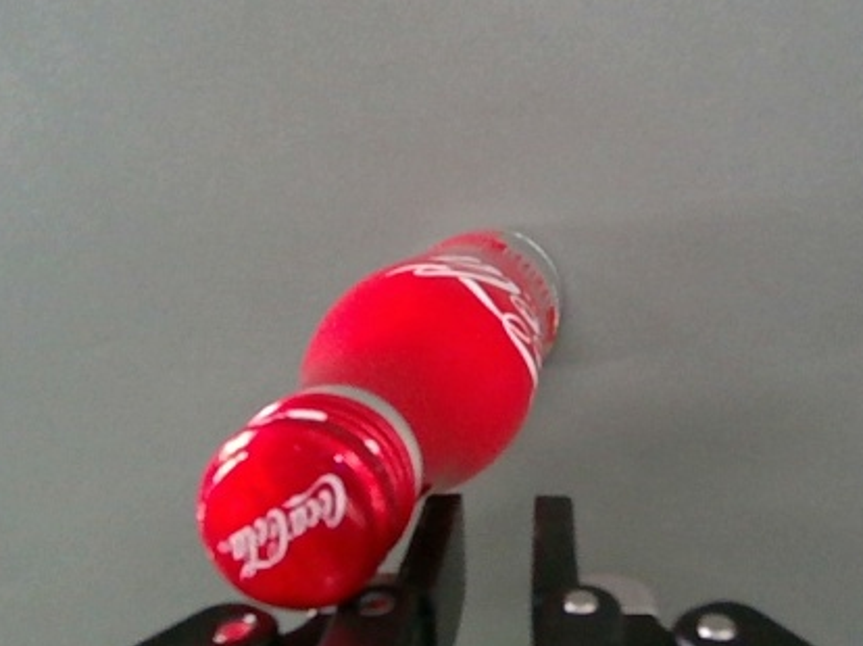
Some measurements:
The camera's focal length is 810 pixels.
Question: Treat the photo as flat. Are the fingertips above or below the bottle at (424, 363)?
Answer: below

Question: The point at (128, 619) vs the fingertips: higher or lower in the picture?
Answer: lower

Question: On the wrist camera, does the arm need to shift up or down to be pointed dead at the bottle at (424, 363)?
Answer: up

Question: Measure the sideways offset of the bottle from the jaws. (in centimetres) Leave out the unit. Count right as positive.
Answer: -1.1

